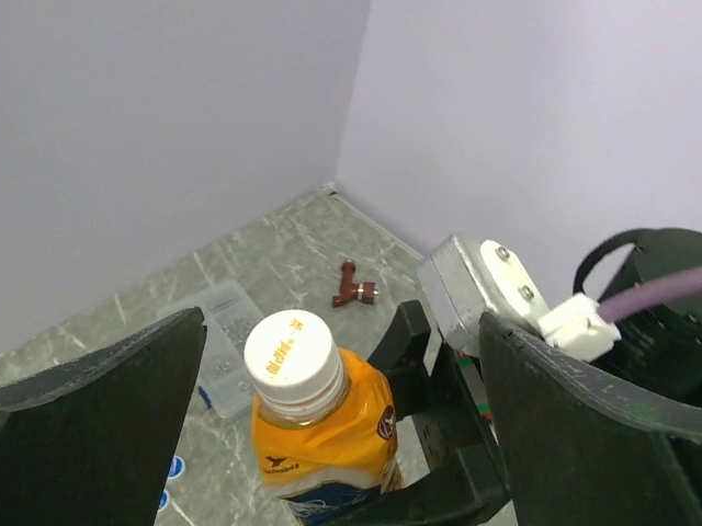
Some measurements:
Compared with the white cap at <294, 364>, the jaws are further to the right in the image.
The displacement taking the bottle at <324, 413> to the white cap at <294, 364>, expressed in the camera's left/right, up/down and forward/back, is 8 mm left, 20 mm up and 13 mm back.
